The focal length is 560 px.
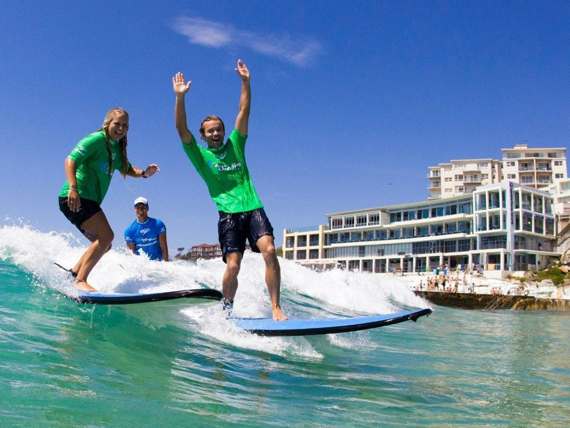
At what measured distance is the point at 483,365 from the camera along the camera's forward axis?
7008mm

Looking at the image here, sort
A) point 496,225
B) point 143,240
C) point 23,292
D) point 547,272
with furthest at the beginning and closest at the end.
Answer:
point 496,225 > point 547,272 > point 143,240 > point 23,292

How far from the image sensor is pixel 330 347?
730 cm

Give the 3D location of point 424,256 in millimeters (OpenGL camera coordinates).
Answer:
(18646, -5661, -75357)

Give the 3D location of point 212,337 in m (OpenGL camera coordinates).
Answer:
(-0.86, -1.47, -6.67)

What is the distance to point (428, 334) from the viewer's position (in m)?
11.2

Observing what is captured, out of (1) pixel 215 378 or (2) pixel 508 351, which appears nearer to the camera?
(1) pixel 215 378

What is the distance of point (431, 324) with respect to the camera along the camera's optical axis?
14328 mm

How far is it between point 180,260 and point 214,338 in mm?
6340

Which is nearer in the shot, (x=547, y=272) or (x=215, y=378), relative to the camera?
(x=215, y=378)

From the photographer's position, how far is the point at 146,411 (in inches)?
137

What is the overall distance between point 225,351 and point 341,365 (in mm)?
1296

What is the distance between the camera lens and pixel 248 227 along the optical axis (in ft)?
20.3

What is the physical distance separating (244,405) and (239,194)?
2763 mm

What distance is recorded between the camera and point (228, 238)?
6088mm

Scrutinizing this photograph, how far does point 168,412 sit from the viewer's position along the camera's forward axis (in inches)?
139

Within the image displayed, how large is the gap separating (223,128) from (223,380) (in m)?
2.78

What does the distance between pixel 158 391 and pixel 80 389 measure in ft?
1.82

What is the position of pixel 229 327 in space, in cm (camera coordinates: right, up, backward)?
(-63, -129, -636)

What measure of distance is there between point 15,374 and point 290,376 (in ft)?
7.89

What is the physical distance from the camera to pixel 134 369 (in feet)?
15.6

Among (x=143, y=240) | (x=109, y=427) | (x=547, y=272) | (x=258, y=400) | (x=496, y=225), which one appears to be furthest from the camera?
(x=496, y=225)
